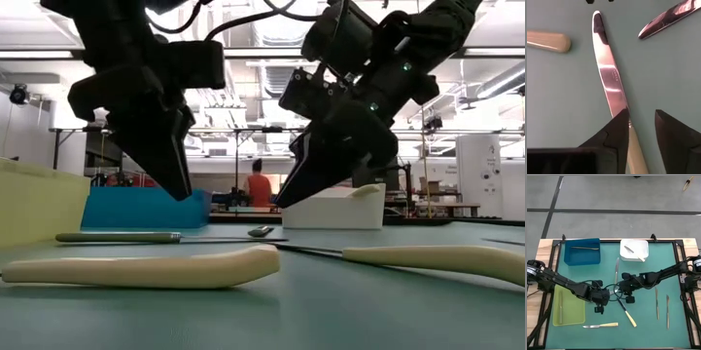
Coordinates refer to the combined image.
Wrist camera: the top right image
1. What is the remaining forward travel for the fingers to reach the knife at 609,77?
4.8 cm
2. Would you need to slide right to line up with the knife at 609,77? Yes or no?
no
